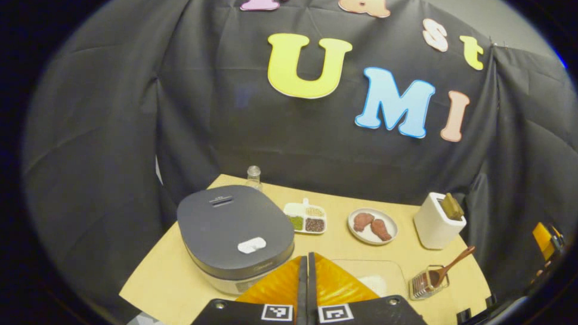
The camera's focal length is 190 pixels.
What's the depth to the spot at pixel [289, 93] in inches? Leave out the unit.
29.4

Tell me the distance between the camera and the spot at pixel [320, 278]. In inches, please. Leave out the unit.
3.9

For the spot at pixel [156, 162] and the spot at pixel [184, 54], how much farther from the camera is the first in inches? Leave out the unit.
5.9

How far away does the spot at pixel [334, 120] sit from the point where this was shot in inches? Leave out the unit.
30.6

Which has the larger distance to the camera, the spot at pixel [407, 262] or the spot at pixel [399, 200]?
spot at pixel [399, 200]

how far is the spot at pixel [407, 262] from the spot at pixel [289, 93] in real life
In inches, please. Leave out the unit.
34.1

